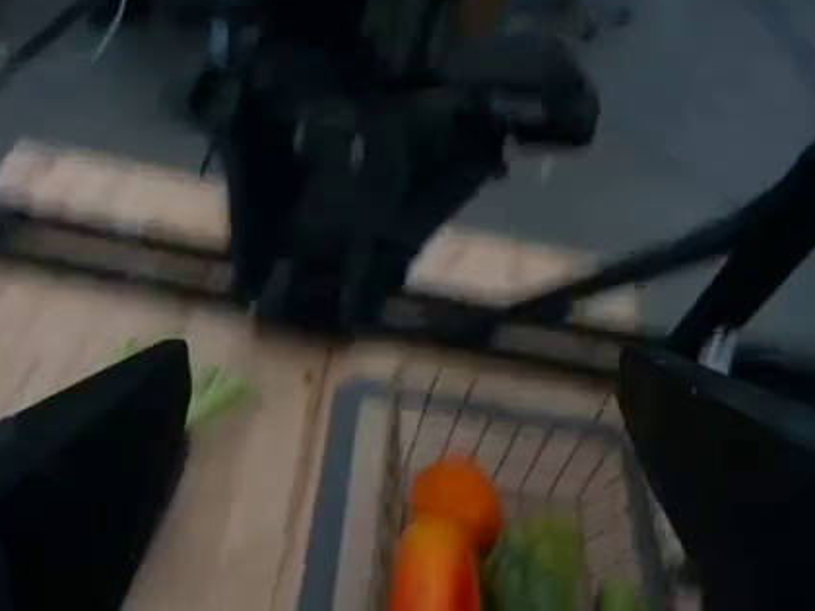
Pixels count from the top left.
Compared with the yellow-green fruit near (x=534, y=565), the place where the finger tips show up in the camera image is higher.
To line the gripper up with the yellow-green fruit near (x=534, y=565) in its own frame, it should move 0.107 m right and 0.277 m down.
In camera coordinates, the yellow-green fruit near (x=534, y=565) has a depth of 0.421 m.
